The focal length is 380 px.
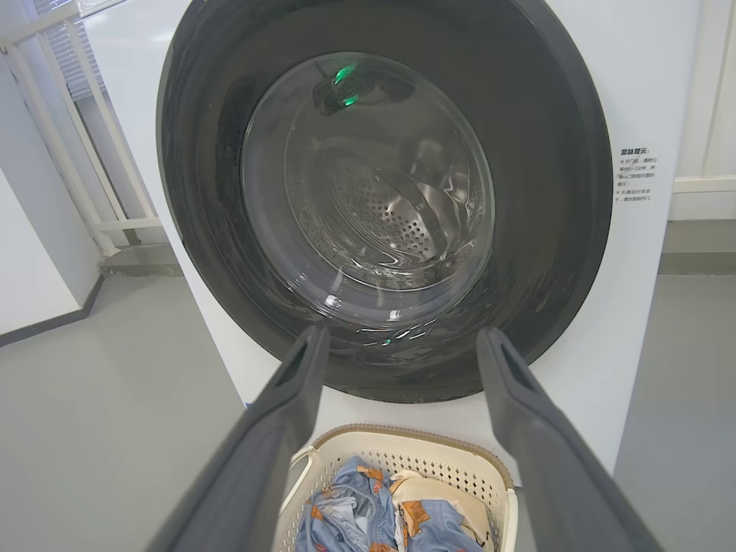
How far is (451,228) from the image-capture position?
41.9cm

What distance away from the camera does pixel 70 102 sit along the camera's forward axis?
1.387 meters

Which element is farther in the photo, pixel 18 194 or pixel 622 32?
pixel 18 194

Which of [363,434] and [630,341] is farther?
[363,434]

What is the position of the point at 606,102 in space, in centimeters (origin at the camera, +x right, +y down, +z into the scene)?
(19.4, -14.1, 28.9)

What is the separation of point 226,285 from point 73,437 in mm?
692

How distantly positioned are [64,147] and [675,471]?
2065 millimetres

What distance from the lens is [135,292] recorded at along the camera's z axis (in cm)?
157.4

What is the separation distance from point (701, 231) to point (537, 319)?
110.3 cm

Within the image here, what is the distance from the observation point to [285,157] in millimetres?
446

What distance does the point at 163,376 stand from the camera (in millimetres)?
1005

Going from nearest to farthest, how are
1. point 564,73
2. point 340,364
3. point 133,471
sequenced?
1. point 564,73
2. point 340,364
3. point 133,471

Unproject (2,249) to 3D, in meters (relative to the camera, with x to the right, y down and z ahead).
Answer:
(-1.208, -0.088, 1.261)

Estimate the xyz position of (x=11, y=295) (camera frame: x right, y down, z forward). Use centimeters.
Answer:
(-122.6, 6.7, 131.3)

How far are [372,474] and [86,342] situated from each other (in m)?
1.171

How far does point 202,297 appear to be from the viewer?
1.856 feet

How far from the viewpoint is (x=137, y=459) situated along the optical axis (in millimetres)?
756

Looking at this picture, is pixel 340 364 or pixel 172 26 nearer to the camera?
pixel 172 26

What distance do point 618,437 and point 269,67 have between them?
0.572 meters

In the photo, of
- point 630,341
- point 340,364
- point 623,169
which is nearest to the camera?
point 623,169

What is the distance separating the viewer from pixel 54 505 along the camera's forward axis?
0.686 meters

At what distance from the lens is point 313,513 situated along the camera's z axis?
1.630 feet

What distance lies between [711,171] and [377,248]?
3.488ft
